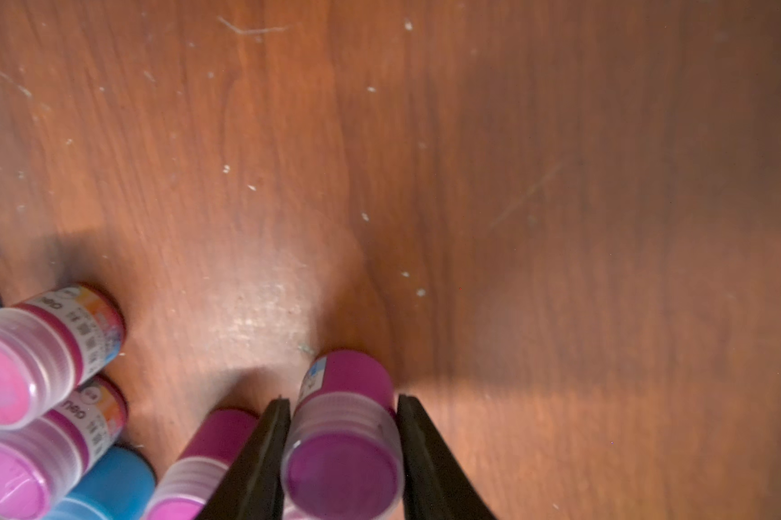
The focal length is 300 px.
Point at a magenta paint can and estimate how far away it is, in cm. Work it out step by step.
Pixel: (15, 359)
Edge pixels: (10, 306), (57, 403)
Apparent span = sqrt((57 - 10)^2 + (403 - 306)^2) = 108 px
Actual span: about 3.2 cm
Distance from the camera = focal length * actual span / apparent span = 300 * 3.2 / 108 = 8.9 cm
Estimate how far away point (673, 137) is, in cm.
8.2
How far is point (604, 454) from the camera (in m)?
0.11
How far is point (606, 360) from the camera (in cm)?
10.0
